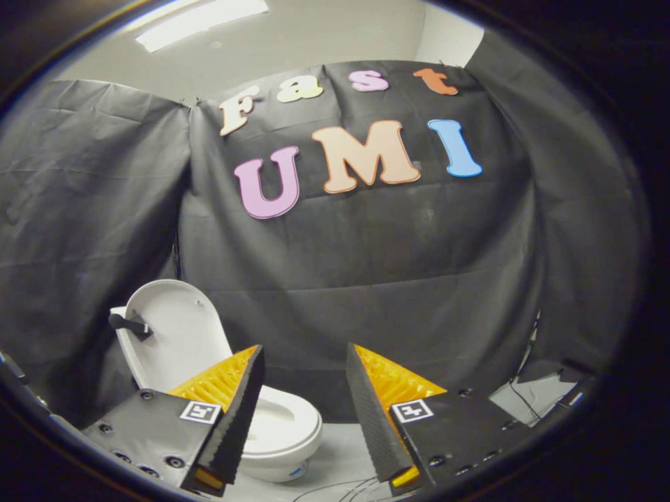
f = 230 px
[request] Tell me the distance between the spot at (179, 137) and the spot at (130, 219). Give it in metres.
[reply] 0.581
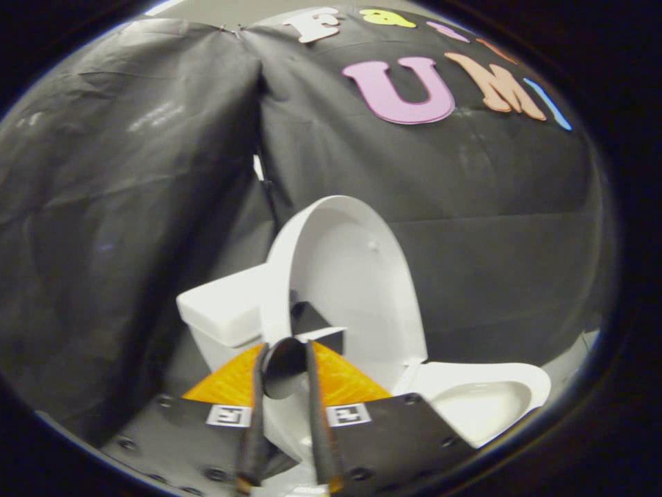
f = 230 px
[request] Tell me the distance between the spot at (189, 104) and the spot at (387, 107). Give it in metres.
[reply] 0.534
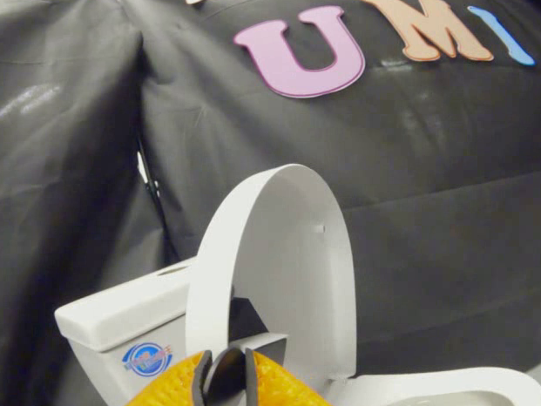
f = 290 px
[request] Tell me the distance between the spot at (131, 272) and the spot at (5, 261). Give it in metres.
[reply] 0.289
